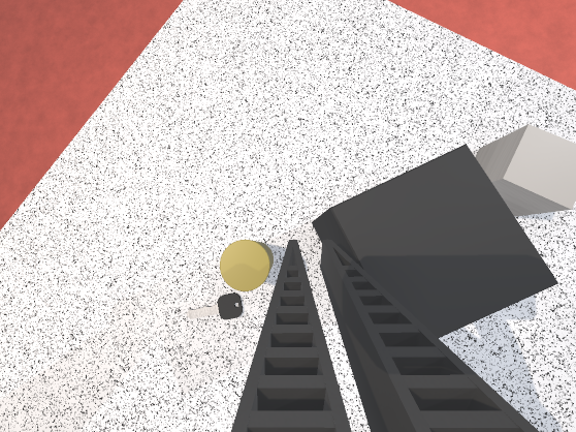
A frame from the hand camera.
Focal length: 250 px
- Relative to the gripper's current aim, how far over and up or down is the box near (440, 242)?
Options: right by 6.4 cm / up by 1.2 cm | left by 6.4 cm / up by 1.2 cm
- right by 6.4 cm / up by 1.2 cm
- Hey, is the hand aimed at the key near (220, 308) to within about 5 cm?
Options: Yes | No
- No
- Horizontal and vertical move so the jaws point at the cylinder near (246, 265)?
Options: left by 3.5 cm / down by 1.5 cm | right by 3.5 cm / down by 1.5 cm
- left by 3.5 cm / down by 1.5 cm
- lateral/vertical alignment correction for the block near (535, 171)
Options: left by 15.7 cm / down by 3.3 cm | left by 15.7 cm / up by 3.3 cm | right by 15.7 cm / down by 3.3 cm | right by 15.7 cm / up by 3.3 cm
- right by 15.7 cm / up by 3.3 cm
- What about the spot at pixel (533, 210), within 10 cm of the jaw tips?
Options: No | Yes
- No
